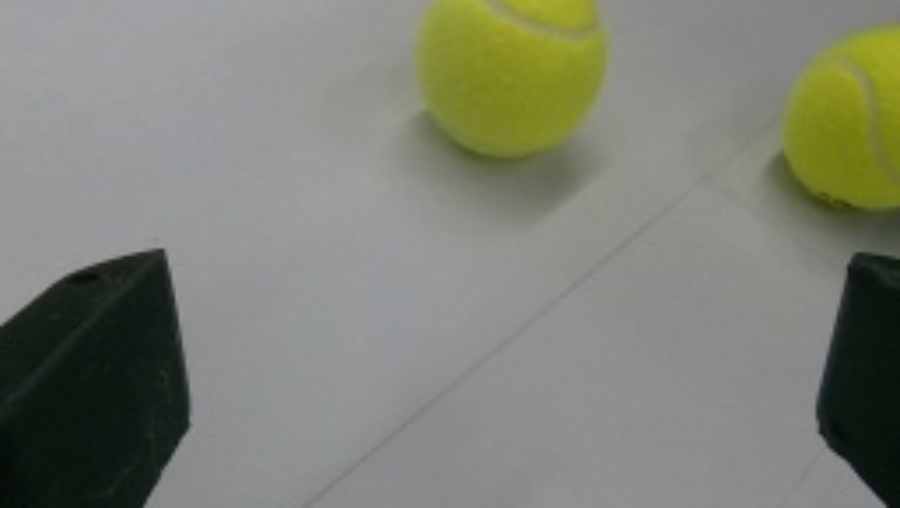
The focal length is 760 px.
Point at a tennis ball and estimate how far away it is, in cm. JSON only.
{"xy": [509, 33], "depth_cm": 23.7}
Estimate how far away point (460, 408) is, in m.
0.22
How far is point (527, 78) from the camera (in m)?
0.24
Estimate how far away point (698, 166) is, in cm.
30.6
